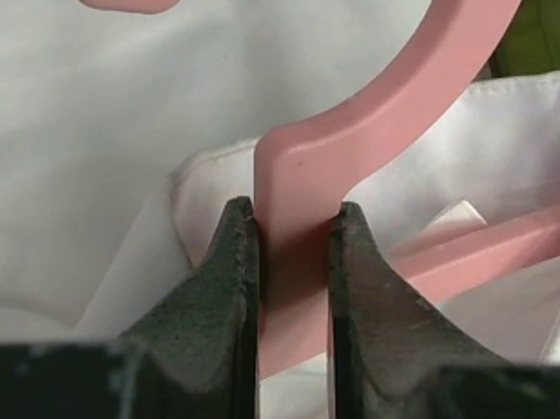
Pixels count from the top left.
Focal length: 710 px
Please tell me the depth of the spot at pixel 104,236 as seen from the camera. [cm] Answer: 28.4 centimeters.
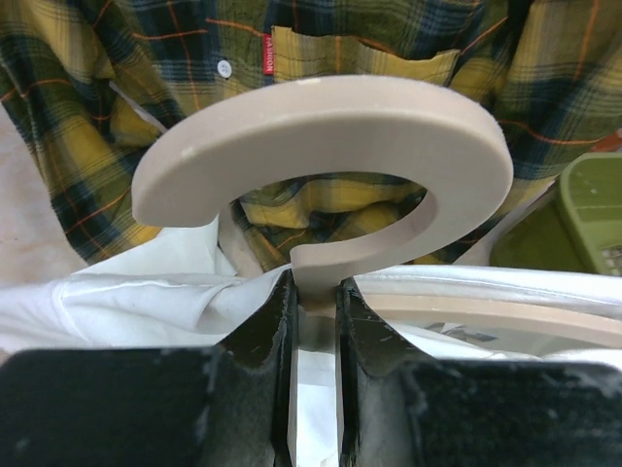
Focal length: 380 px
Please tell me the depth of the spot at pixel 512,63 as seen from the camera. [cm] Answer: 25.4 centimeters.
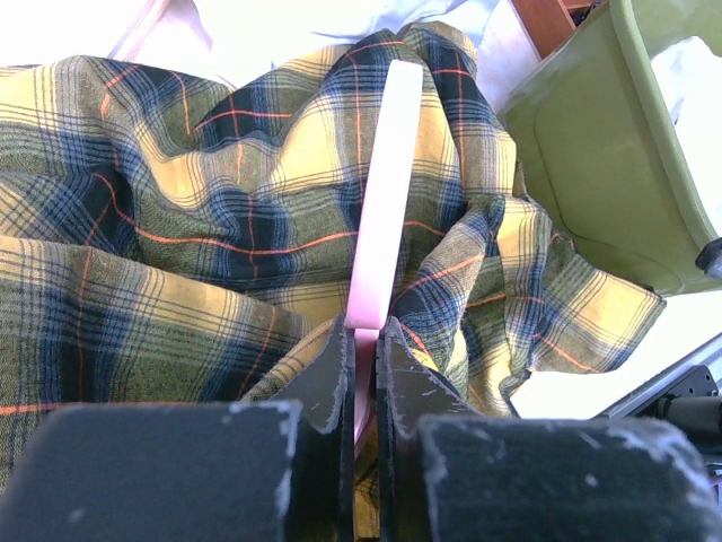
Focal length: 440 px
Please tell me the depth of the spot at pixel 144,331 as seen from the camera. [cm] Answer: 19.5 centimeters.
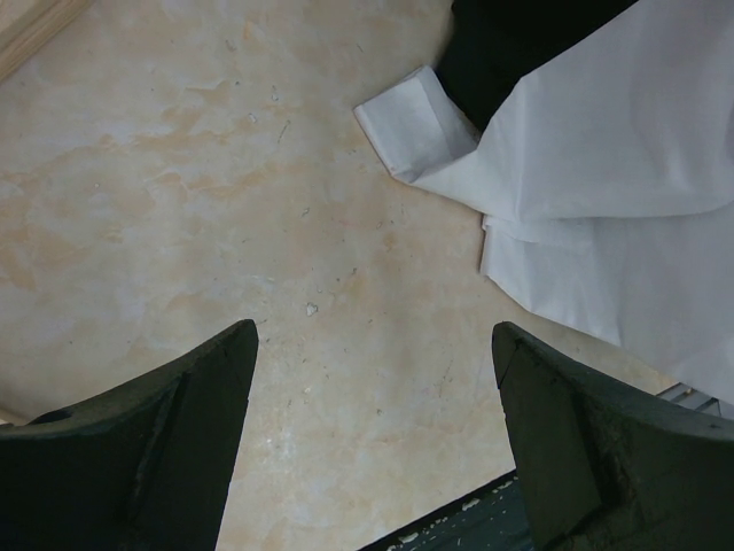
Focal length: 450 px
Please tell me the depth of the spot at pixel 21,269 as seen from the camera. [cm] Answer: 21.1 centimeters.
